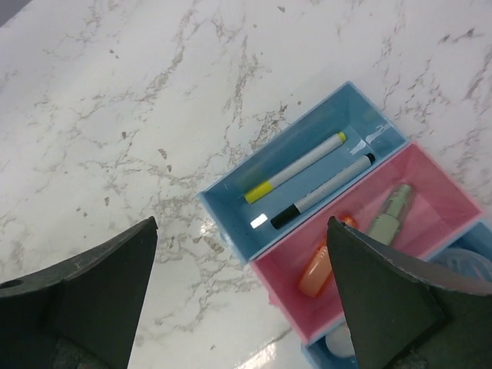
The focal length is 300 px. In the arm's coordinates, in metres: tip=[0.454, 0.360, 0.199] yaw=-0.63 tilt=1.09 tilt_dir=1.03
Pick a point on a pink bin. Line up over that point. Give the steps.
Pink bin: at (443, 211)
Spot straight below the gripper: (271, 240)
Offset right in the picture ≈ 0.160 m
Offset up in the picture ≈ 0.023 m
Picture right, in the arm's axes = (cos(yaw), sin(yaw)) = (cos(-0.63), sin(-0.63)) = (0.808, -0.589)
Picture up, in the arm's axes = (-sin(yaw), cos(yaw)) = (0.589, 0.808)
Move = offset right × picture right + offset up × picture up = 0.160 × (0.808, -0.589) + 0.023 × (0.589, 0.808) = (0.143, -0.076) m
New position = tip + move = (0.454, 0.360) + (0.143, -0.076) = (0.597, 0.284) m
Distance to move = √(0.143² + (-0.076)²) = 0.162 m
Lined up before the move (within 0.02 m)? 0.162 ≥ 0.02, so no
